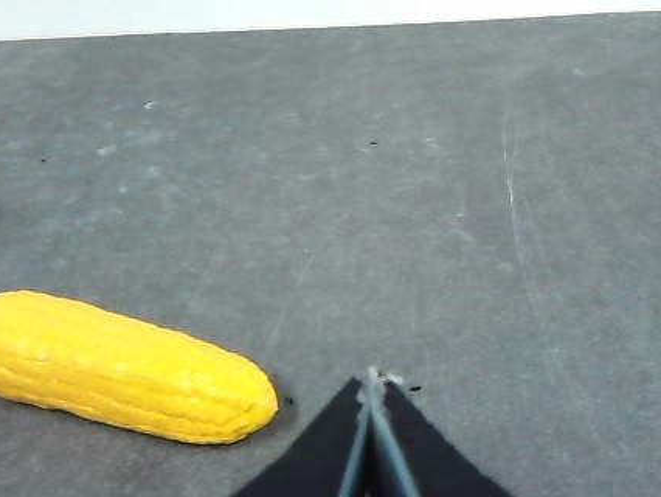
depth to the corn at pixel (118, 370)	11 in
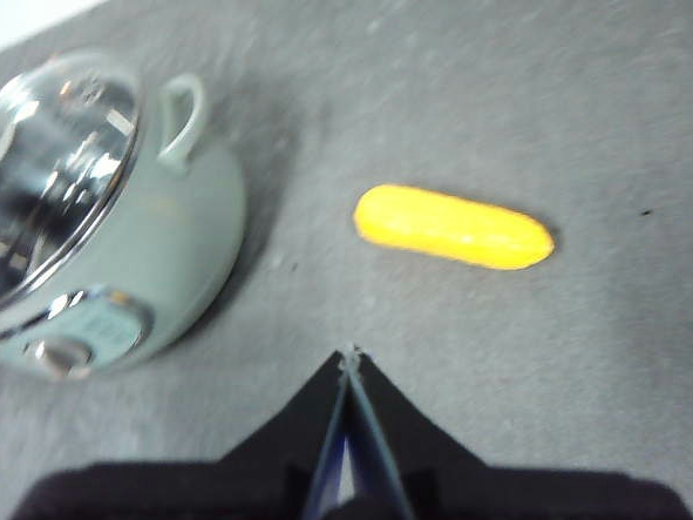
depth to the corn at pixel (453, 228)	13 in
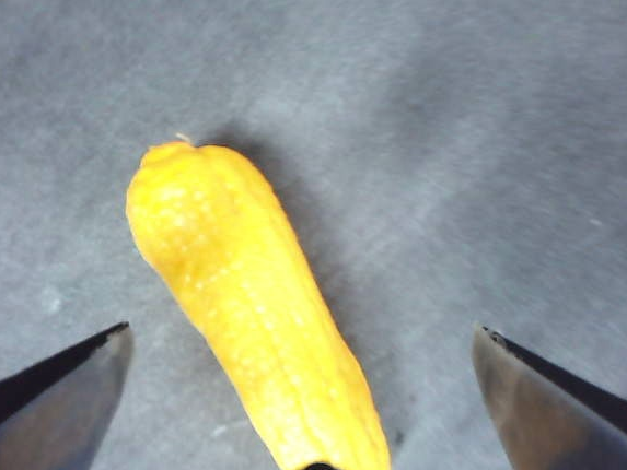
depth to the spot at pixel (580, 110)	7 in
